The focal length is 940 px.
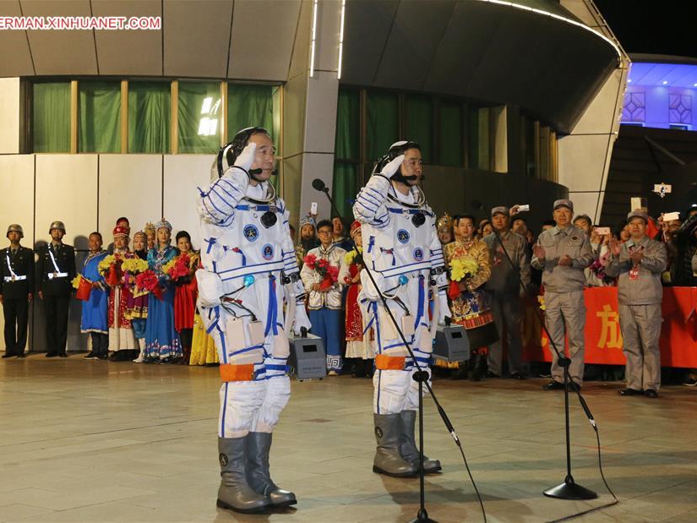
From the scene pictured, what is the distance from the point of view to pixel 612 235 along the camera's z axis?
44.2 ft

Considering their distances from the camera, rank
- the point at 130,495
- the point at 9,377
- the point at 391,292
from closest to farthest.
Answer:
the point at 130,495
the point at 391,292
the point at 9,377

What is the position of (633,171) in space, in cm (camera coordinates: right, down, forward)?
(1059, -333, 3509)

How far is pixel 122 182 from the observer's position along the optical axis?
62.7ft

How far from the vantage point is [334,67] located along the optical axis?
60.3 feet

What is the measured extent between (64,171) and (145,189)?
1687 millimetres

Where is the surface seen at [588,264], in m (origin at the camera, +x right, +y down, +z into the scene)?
(3.09, 0.04, 12.13)

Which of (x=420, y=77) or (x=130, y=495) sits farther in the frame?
(x=420, y=77)

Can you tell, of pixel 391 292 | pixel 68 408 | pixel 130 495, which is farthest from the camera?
pixel 68 408

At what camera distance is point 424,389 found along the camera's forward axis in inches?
419

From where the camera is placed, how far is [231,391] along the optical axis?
5.98 metres

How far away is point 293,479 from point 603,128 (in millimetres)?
20480

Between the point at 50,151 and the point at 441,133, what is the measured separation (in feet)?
27.6

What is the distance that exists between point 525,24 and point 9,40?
1089cm

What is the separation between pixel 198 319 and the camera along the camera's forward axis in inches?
616

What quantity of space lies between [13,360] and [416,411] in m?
11.5

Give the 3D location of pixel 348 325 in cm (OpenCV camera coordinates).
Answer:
(0, 96, 1418)

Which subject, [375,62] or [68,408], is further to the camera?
[375,62]

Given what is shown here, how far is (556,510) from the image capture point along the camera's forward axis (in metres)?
5.77

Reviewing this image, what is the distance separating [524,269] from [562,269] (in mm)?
1904

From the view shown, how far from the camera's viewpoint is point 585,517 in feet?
18.4

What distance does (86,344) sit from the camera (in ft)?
62.3

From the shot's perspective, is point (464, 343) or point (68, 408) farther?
point (68, 408)
